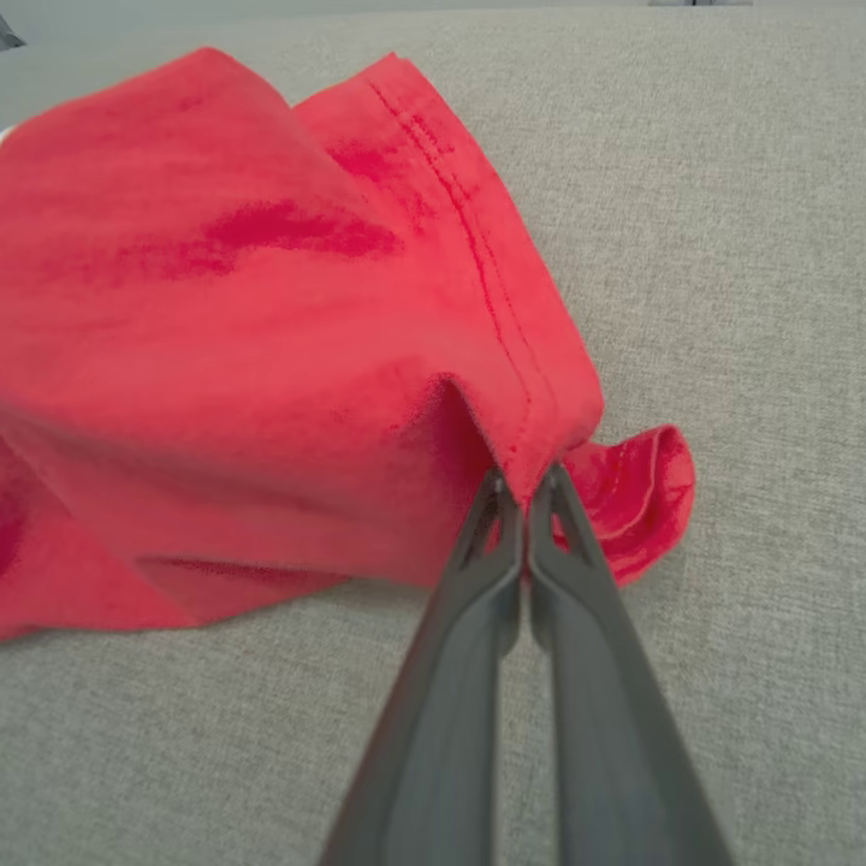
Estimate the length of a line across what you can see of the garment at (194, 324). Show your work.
Real span: about 14.7 cm
Edges: (164, 67), (228, 614)
Span in pixels = sqrt((228 - 164)^2 + (614 - 67)^2) = 551 px
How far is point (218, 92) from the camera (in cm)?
15.7
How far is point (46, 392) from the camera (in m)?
0.11
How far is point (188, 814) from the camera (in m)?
0.15
